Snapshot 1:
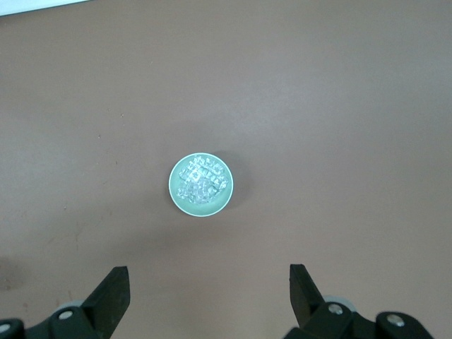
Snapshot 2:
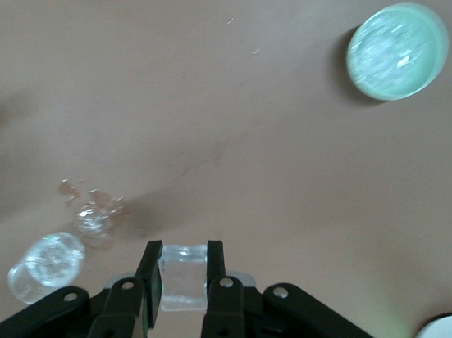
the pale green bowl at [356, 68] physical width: 7 inches
